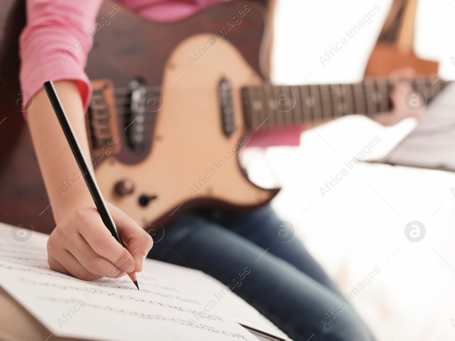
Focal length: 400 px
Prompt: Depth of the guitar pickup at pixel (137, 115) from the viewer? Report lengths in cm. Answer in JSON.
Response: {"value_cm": 46.8}

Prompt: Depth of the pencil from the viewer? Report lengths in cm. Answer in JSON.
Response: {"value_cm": 27.6}

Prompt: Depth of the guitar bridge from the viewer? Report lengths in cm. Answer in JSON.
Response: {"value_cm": 44.5}

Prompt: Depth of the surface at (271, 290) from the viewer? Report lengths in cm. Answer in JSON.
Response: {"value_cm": 44.8}

